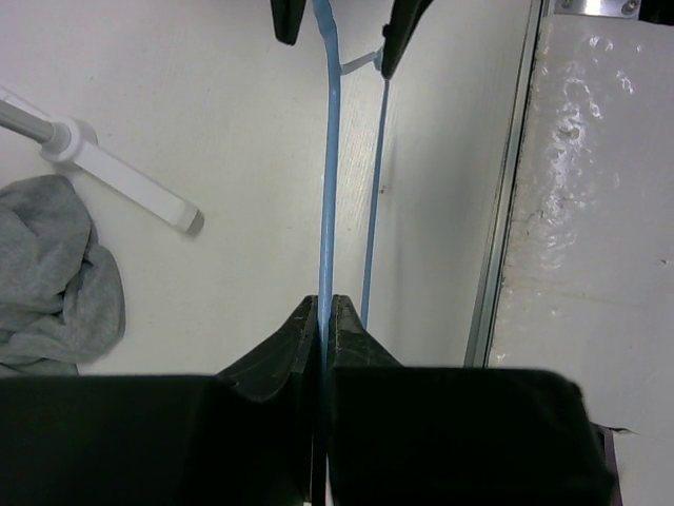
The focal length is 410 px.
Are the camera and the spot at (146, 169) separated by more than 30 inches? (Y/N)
N

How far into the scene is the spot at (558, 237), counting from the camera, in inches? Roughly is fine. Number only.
16

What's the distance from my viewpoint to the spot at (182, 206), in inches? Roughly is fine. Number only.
17

